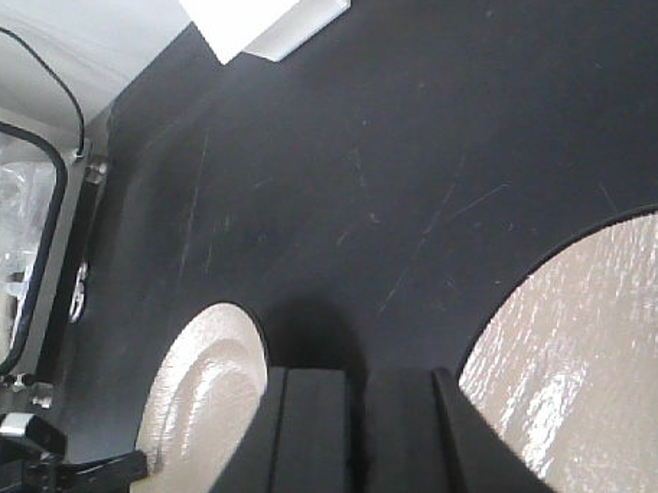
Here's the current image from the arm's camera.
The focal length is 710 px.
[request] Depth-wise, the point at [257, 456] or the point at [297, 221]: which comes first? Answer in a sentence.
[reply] Between the point at [257, 456] and the point at [297, 221], the one closer to the camera is the point at [257, 456].
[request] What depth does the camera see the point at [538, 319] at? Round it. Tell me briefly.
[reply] The point at [538, 319] sits 12 inches from the camera.
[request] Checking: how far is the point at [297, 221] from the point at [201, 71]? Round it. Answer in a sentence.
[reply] A straight line from the point at [297, 221] to the point at [201, 71] would be 16 inches long.
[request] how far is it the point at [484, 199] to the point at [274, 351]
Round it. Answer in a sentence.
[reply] Between the point at [484, 199] and the point at [274, 351], the distance is 9 inches.
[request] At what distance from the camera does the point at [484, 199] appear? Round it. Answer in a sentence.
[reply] Seen from the camera, the point at [484, 199] lies at a depth of 17 inches.
